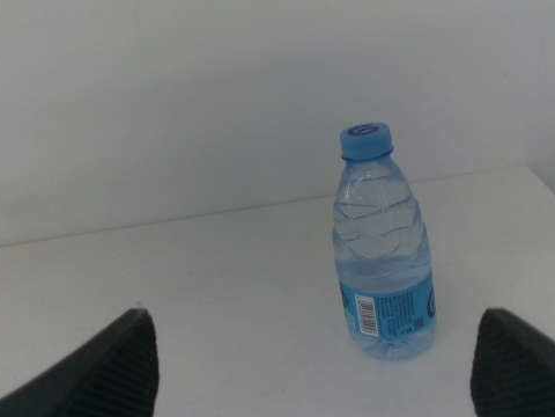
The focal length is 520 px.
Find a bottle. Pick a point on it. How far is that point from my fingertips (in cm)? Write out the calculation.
Where the fingertips would meet: at (317, 347), depth: about 11.9 cm
Bottle: at (378, 233), depth: about 32.9 cm
Forward = object depth - fingertip depth = 32.9 - 11.9 = 21.0 cm
Right of the fingertips: about 5.0 cm
Down from the fingertips: about -1.5 cm
Straight-line distance = sqrt(forward^2 + right^2 + down^2) = sqrt(21.0^2 + 5.0^2 + (-1.5)^2) = 21.6 cm
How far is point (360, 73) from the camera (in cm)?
58.1
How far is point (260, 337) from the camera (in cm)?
42.0
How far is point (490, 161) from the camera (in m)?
0.617
